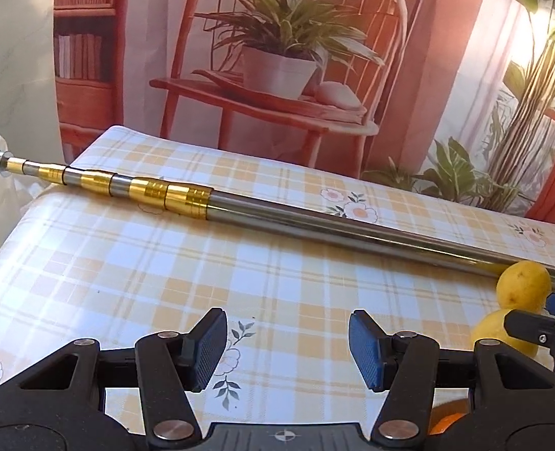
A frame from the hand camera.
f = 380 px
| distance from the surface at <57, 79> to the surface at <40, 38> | 298 millimetres |
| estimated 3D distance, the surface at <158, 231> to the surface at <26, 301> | 132 millimetres |
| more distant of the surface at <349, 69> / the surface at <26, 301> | The surface at <349, 69> |
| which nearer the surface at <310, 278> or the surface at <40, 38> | The surface at <310, 278> |
